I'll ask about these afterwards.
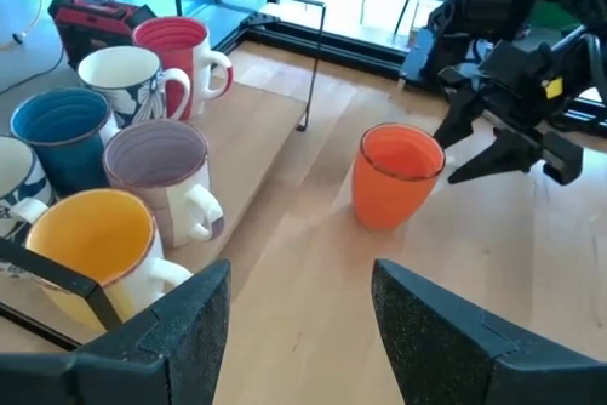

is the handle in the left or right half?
Left.
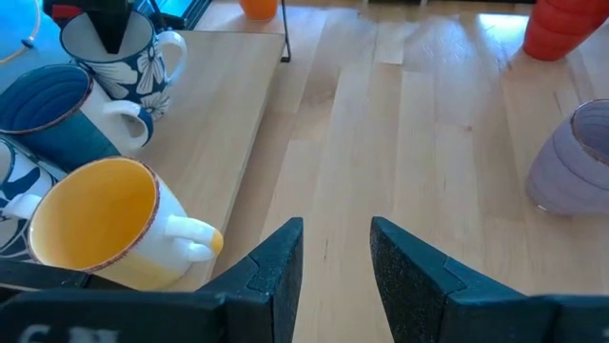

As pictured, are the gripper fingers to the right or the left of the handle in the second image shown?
Right.
